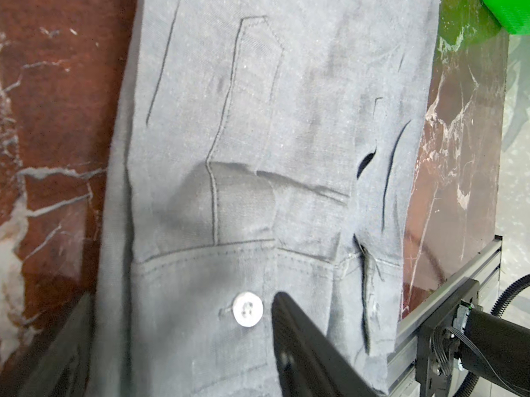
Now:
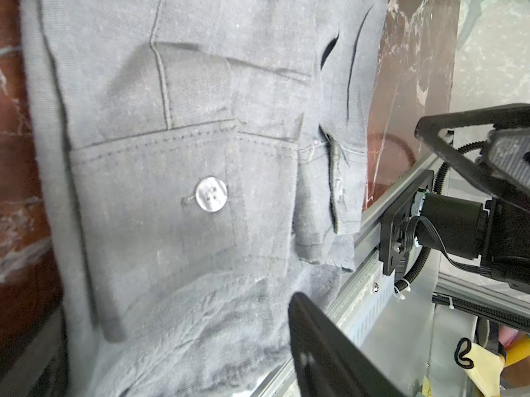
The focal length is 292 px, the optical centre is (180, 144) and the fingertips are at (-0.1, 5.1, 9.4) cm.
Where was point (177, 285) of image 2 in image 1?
out of view
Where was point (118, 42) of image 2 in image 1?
[180, 163]
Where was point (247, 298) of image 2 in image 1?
out of view
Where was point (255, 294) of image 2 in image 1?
out of view
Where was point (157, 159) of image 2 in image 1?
[202, 272]
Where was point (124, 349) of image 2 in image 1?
out of view
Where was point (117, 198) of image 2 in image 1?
[165, 308]
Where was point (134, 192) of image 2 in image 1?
[179, 303]
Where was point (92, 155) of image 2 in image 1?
[149, 268]
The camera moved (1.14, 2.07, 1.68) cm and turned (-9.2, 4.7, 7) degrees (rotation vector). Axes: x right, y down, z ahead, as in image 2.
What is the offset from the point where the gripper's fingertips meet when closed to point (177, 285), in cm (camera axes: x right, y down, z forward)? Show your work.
Match in image 1: out of view, so can't triangulate
Depth ≈ 10.2 cm
Right of the camera ≈ -0.1 cm
Down from the camera ≈ 4.6 cm
From the fingertips = (right, down, depth) − fingertips = (-0.1, 4.6, 10.2) − (-0.1, 5.1, 9.4) = (0.0, -0.5, 0.8) cm
Would the fingertips close on that exact spot? maybe
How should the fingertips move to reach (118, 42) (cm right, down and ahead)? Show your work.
Match in image 1: (180, 163)
Lens distortion: small, but non-square pixels can throw off triangulation
Depth ≈ 9.3 cm
Right of the camera ≈ -2.0 cm
Down from the camera ≈ -3.0 cm
From the fingertips = (right, down, depth) − fingertips = (-2.0, -3.0, 9.3) − (-0.1, 5.1, 9.4) = (-1.9, -8.1, -0.1) cm
Would the fingertips close on that exact spot? no
